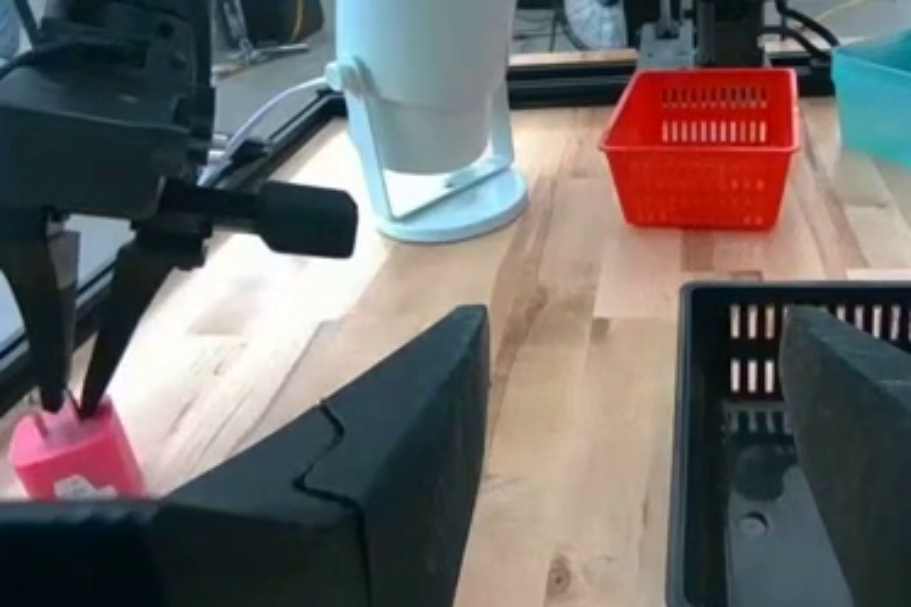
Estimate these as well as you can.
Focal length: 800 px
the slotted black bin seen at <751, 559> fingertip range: 0.191 m
